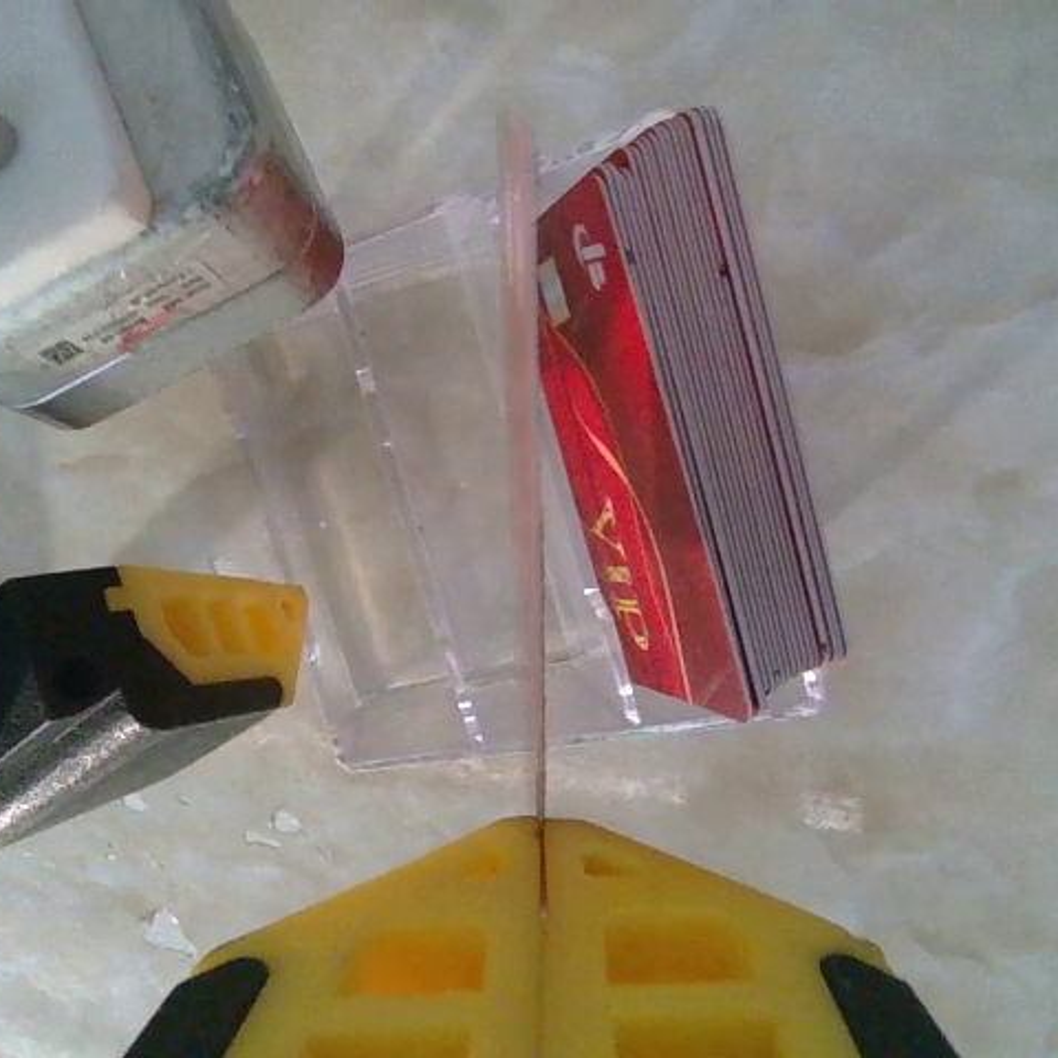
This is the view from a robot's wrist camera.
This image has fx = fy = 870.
Question: How long is the red card, measured along its longest visible side?
Answer: 8.8 cm

Question: Compute the depth of the red card in camera coordinates.
Answer: 14.7 cm

